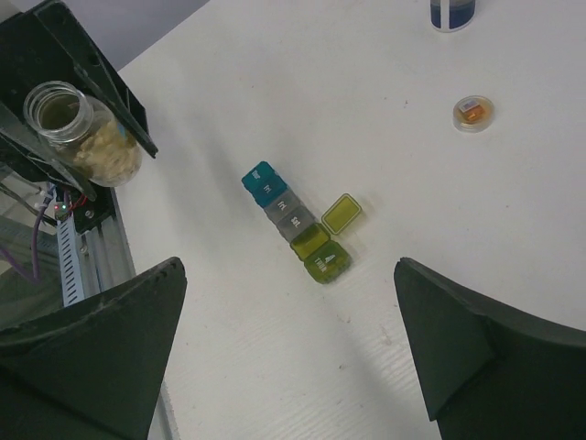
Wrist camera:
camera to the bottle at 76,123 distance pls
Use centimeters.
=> Roughly 22.0 centimeters from the viewpoint.
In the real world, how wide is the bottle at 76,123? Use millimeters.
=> Around 46 millimeters across.
